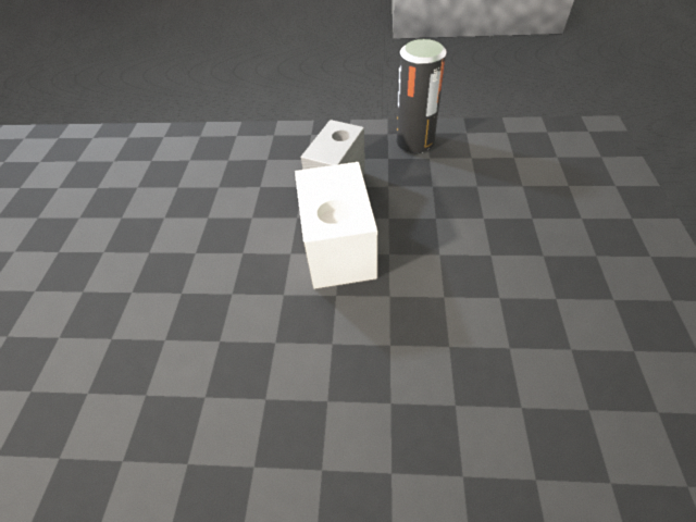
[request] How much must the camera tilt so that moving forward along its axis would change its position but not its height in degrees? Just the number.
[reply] 52
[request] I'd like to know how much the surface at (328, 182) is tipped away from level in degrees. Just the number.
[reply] 0
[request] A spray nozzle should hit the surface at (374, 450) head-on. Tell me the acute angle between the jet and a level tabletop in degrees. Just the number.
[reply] 90
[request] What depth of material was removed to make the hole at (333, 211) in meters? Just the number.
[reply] 0.014
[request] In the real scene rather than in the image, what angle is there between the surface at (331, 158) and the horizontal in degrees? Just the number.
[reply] 2
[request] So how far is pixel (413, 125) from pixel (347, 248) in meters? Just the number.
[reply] 0.229
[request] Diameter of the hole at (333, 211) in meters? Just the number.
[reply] 0.035
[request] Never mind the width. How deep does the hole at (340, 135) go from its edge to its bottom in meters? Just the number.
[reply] 0.010
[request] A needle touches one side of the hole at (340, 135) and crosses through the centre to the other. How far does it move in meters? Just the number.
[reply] 0.023
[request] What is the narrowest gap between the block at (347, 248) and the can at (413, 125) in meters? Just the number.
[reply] 0.128
